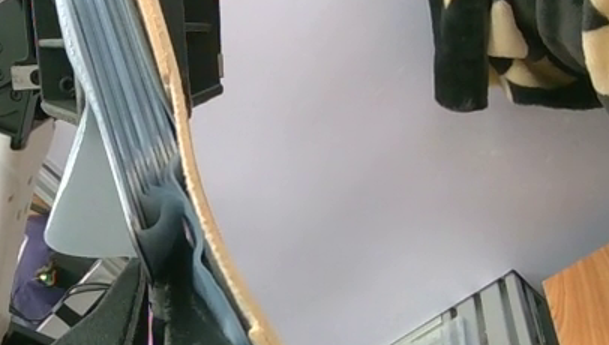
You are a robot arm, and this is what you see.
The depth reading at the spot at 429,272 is 71.4 cm.
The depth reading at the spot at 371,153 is 66.3 cm.
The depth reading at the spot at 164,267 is 12.4 cm.
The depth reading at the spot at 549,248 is 67.8 cm.
